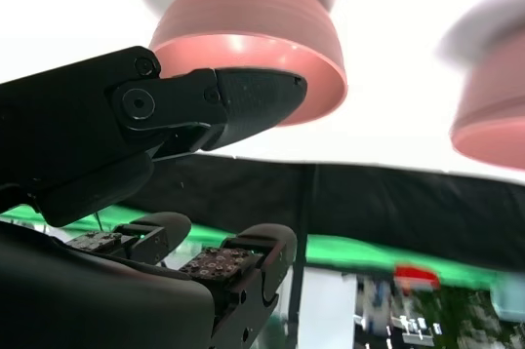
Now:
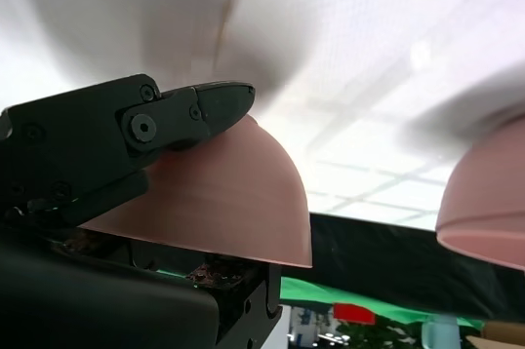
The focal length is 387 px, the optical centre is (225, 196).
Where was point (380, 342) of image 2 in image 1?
[457, 320]
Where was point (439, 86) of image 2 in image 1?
[439, 12]
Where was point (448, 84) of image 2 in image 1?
[447, 9]
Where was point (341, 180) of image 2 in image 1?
[379, 124]
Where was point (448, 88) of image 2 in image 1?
[448, 13]
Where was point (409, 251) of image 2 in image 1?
[471, 208]
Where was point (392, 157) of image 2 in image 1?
[420, 92]
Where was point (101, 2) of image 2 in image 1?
out of view
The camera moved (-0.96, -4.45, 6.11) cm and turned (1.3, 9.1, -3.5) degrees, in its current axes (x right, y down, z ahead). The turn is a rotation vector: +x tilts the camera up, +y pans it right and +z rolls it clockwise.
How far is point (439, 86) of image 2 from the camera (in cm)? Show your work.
In image 1: (439, 12)
Lens distortion: small
With the camera's turn undone = (439, 12) rotated by (-1.3, -9.1, 3.5) degrees = (372, 46)
Parallax in x = 372 - 439 = -67 px
Pixels from centre = 372 - 225 = 147 px
Depth = (focal length * move right - pixels from centre * move ahead) / parallax = (387 * (-0.96) - 147 * 6.11) / (-67) = (-371.52 - 898.17) / (-67) = -1269.69 / (-67) = 19.0 cm
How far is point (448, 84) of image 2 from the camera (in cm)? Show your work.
In image 1: (447, 9)
Lens distortion: small
With the camera's turn undone = (447, 9) rotated by (-1.3, -9.1, 3.5) degrees = (379, 44)
Parallax in x = 379 - 448 = -69 px
Pixels from centre = 379 - 225 = 154 px
Depth = (focal length * move right - pixels from centre * move ahead) / parallax = (387 * (-0.96) - 154 * 6.11) / (-69) = (-371.52 - 940.94) / (-69) = -1312.46 / (-69) = 19.0 cm
